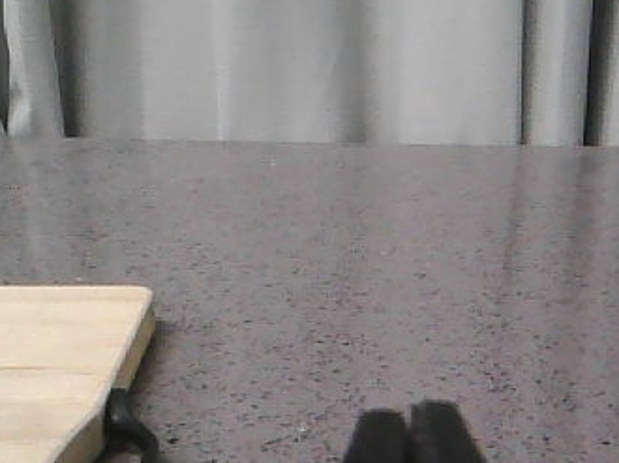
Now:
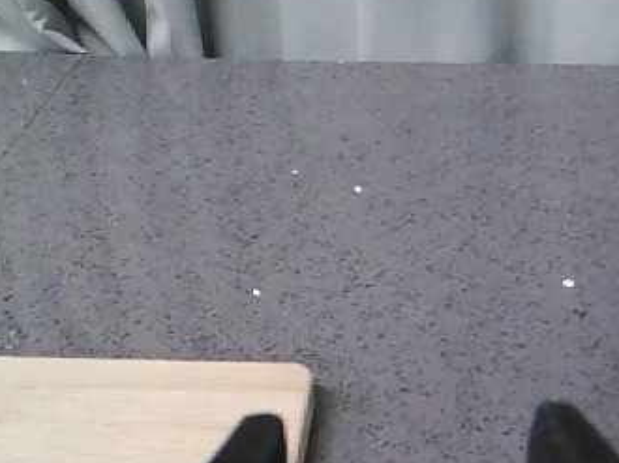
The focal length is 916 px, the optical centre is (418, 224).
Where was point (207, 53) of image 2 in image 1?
[67, 133]
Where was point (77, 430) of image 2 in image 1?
out of view
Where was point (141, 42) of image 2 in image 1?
[2, 122]
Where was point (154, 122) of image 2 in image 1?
[8, 172]
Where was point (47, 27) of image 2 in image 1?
out of view
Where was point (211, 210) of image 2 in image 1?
[59, 221]
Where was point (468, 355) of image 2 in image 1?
[312, 300]
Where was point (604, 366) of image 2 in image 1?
[443, 304]
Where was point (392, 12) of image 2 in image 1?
[250, 93]
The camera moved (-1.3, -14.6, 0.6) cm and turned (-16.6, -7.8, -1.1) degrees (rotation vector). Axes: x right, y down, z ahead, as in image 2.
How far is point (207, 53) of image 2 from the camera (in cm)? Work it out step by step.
Same point in image 1: (67, 133)
Lens distortion: small
With the camera's turn undone = (67, 133) rotated by (16.6, 7.8, 1.1) degrees = (189, -147)
Shift in y = -147 - 53 = -200 px
Pixels from centre = -147 - 224 = -371 px
Depth = (focal length * move down - pixels from centre * move ahead) / shift = (916 * (-14.6) - (-371) * 0.6) / (-200) = (-13373.6 - (-222.6)) / (-200) = -13151 / (-200) = 65.8 cm
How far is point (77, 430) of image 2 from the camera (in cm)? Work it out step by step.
Same point in image 1: out of view, so can't triangulate
Estimated depth ~ 35.2 cm
